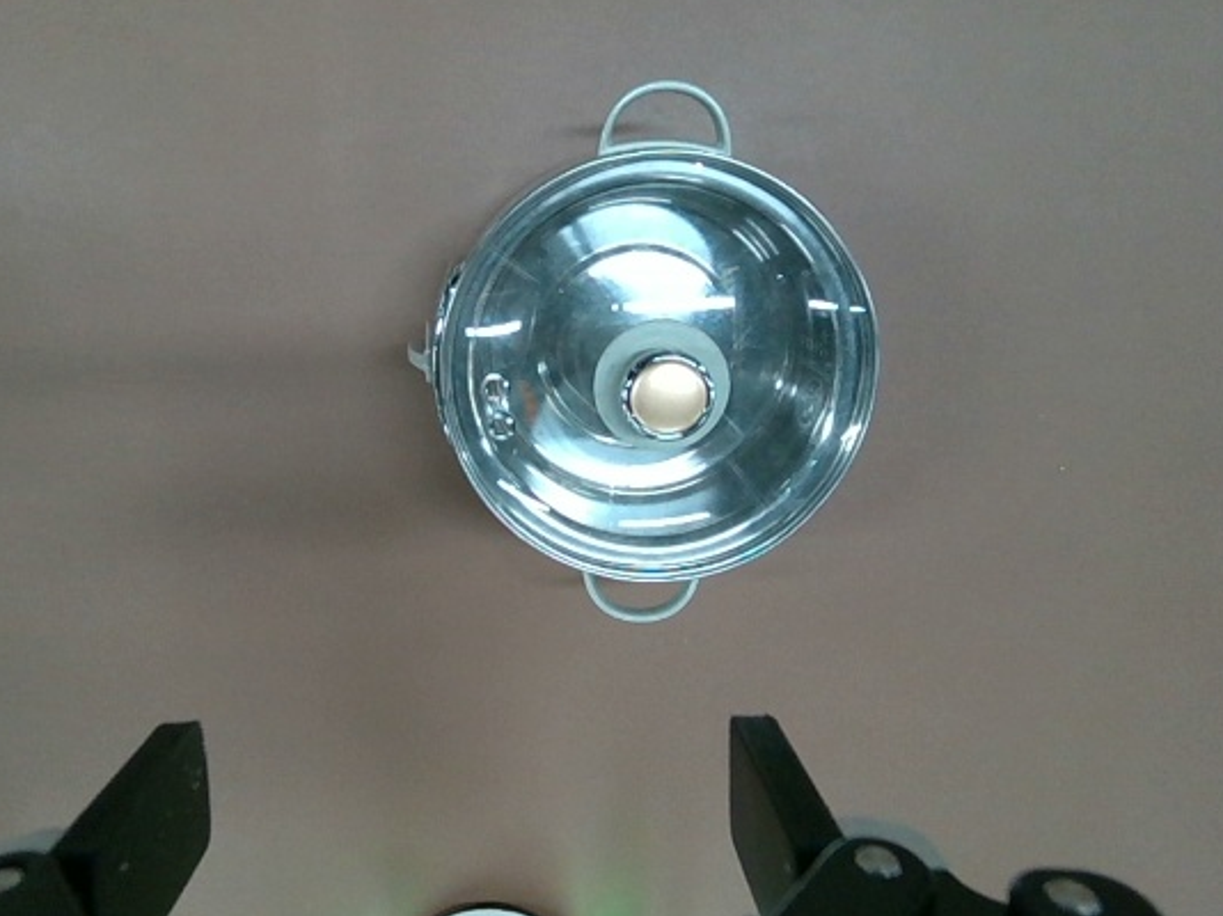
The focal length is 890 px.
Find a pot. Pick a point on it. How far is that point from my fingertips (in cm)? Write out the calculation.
Where the fingertips would meet: at (469, 734), depth: about 16.4 cm
Pot: at (658, 385), depth: about 43.8 cm
Ahead = object depth - fingertip depth = 43.8 - 16.4 = 27.4 cm
Right of the fingertips: about 7.5 cm
Down from the fingertips: about -7.2 cm
Total distance = sqrt(ahead^2 + right^2 + down^2) = sqrt(27.4^2 + 7.5^2 + (-7.2)^2) = 29.3 cm
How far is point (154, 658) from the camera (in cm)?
67.8
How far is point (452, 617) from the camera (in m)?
0.665
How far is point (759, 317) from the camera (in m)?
0.561
